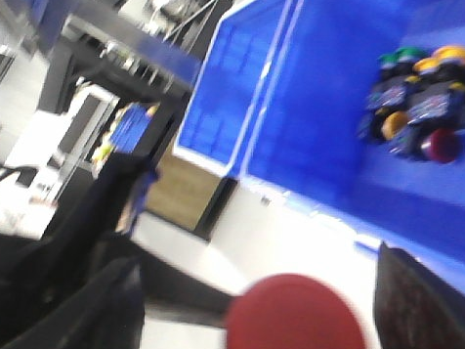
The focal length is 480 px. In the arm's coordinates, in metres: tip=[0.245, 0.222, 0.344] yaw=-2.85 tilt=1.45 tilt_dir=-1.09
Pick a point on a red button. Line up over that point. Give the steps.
Red button: at (295, 339)
Spot straight below the gripper: (366, 335)
Offset right in the picture ~ -0.012 m
Offset up in the picture ~ 0.001 m
Picture right, in the arm's axes = (cos(yaw), sin(yaw)) = (cos(-2.85), sin(-2.85)) = (-0.958, -0.287)
Picture up, in the arm's axes = (-sin(yaw), cos(yaw)) = (0.287, -0.958)
Move = offset right * picture right + offset up * picture up = -0.012 * (-0.958, -0.287) + 0.001 * (0.287, -0.958) = (0.012, 0.002) m
New position = tip + move = (0.245, 0.222) + (0.012, 0.002) = (0.257, 0.224) m
Distance to move = sqrt(0.012**2 + 0.002**2) = 0.012 m
Lined up before the move (within 0.02 m)? 0.012 < 0.02, so yes
